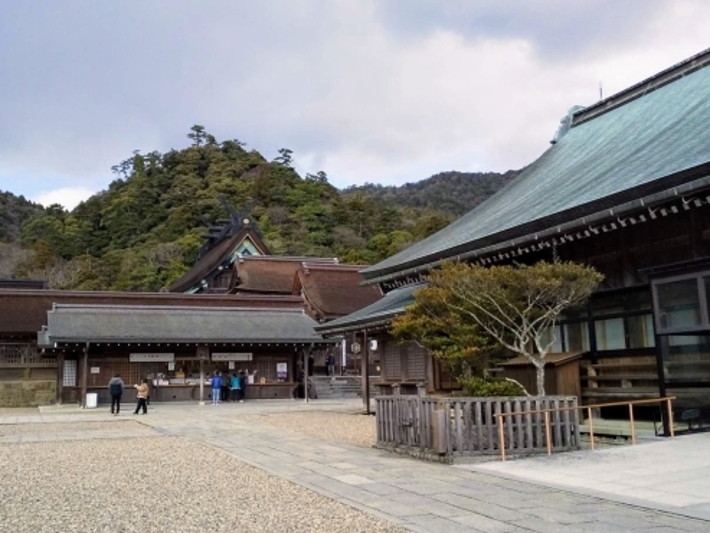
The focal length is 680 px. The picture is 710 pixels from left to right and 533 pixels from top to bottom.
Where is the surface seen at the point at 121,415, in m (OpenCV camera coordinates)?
(-7.02, 4.49, 20.03)

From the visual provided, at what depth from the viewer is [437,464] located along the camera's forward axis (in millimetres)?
9387

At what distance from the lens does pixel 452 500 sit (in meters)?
6.91

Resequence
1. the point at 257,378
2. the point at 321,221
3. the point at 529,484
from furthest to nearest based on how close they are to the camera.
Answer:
the point at 321,221, the point at 257,378, the point at 529,484

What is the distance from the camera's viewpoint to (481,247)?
1388 centimetres

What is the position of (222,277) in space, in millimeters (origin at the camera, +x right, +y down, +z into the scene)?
(-8811, 717, 44783)

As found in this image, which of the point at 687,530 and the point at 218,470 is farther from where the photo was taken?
the point at 218,470

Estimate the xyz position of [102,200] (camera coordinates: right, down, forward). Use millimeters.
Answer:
(-27961, -7280, 73744)

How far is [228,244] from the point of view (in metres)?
43.8

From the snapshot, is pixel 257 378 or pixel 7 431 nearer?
pixel 7 431

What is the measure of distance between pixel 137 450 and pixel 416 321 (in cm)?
524

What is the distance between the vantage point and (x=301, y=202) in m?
66.9

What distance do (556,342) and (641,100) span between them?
8337 millimetres

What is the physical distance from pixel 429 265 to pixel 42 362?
1786 cm

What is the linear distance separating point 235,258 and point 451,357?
32.5 m

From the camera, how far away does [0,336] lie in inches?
1008

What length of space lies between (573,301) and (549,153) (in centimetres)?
1154

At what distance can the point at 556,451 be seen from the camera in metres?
9.85

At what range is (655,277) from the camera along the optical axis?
37.5 feet

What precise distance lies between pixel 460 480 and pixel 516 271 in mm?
3431

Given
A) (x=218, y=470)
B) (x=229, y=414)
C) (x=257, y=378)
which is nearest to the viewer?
(x=218, y=470)

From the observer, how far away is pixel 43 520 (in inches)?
236

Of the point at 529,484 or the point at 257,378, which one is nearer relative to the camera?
the point at 529,484
